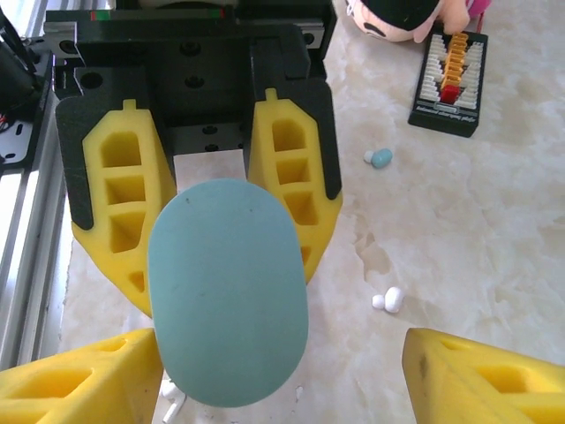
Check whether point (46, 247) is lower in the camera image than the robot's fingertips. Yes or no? No.
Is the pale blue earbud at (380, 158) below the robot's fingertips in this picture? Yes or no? No.
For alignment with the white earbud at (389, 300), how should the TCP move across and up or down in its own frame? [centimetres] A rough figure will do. Right by 9 cm, then down by 11 cm.
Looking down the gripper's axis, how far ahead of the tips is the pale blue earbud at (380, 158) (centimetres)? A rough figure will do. Approx. 26 cm.
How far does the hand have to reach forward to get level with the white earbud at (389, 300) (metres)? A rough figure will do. Approx. 0.15 m.
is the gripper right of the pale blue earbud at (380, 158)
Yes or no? No.
